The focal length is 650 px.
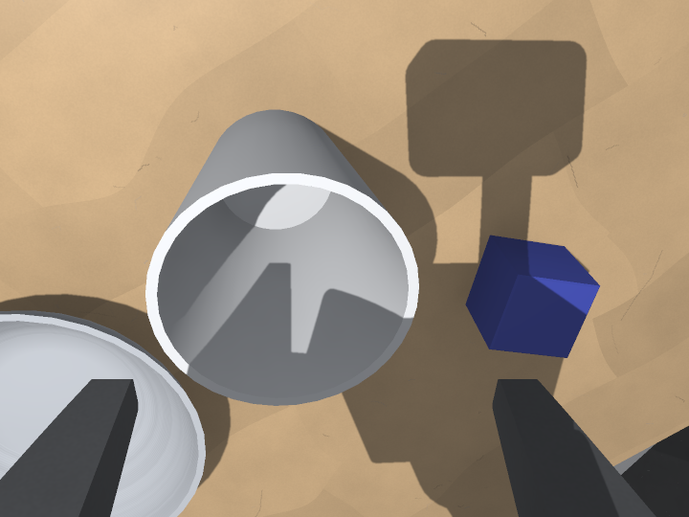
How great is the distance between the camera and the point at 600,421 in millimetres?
356

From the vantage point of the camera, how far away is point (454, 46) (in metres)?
0.25

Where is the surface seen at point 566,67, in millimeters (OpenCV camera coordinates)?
(88, -76, 259)

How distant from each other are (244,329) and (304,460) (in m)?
0.15

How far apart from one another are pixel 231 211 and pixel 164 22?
75mm

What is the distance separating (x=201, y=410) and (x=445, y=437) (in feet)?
0.42

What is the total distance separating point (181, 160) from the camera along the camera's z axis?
258 mm

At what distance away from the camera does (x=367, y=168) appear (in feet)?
0.88

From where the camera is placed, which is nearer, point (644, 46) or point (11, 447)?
point (644, 46)

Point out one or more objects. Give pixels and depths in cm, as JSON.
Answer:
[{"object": "cup", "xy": [280, 269], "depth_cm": 25.0}, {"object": "block", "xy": [530, 297], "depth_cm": 26.5}, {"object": "bowl", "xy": [64, 369], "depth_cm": 29.3}]

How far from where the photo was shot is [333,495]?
35.8 centimetres

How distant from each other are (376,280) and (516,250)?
9.6 centimetres

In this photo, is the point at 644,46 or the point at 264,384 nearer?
the point at 264,384

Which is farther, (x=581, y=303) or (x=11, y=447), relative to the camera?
(x=11, y=447)

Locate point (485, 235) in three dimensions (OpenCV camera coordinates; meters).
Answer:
(0.063, -0.010, 0.291)

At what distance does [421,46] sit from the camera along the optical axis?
248 mm

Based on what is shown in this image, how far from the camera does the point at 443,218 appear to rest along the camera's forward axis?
0.28 metres

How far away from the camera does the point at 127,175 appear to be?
0.26m
